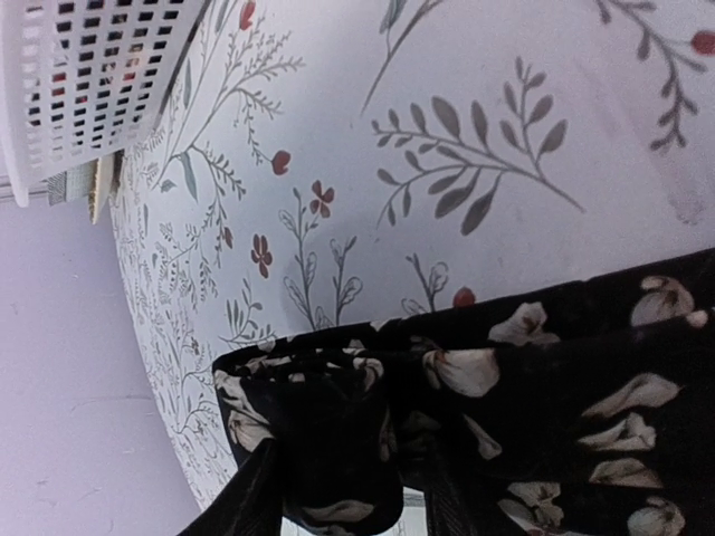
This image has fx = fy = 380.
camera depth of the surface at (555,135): 63 mm
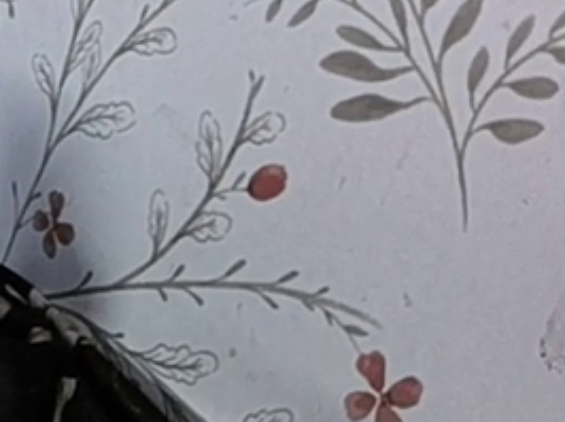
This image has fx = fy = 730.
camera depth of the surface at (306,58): 114 mm
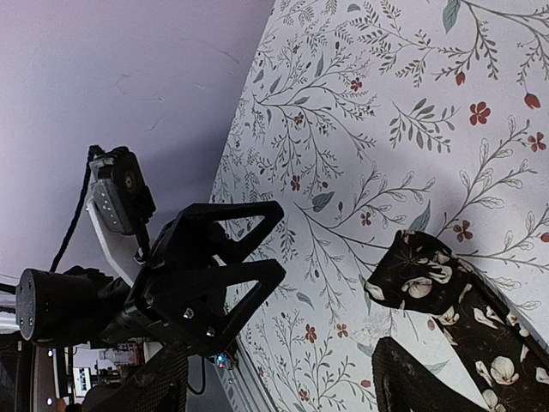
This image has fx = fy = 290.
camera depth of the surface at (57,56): 356 mm
